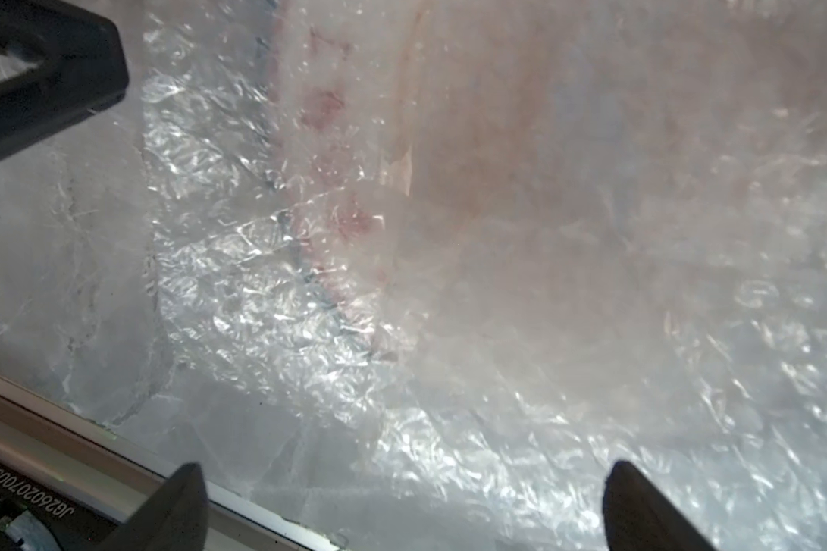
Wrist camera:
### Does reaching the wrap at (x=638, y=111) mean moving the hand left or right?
Right for the wrap at (x=638, y=111).

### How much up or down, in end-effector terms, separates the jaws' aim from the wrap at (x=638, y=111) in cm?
Looks like 4.5 centimetres up.

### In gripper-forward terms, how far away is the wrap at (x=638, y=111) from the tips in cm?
The wrap at (x=638, y=111) is 7.9 centimetres ahead.

